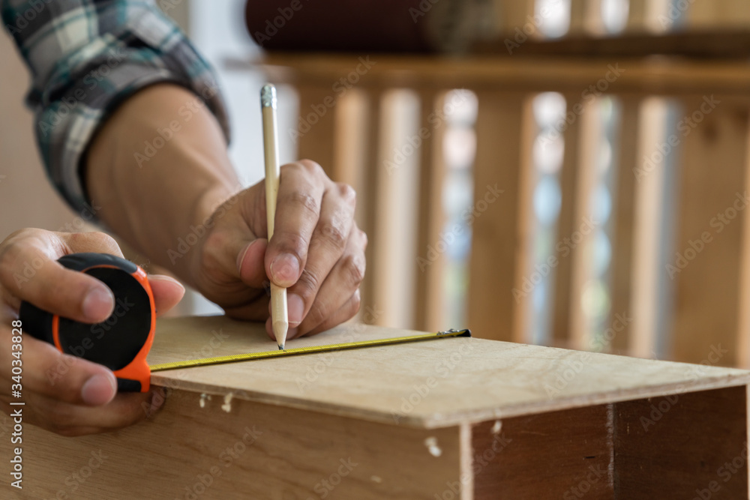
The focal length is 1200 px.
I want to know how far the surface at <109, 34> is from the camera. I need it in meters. 1.154 meters
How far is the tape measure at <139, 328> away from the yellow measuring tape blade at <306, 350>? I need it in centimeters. 11.8 centimeters
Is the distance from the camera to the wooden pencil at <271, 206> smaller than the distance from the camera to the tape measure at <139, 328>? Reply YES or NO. NO
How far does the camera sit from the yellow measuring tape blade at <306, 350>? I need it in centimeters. 77.6 centimeters
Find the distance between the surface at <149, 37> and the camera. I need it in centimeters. 115.0 centimeters
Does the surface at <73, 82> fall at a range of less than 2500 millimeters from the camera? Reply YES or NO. YES
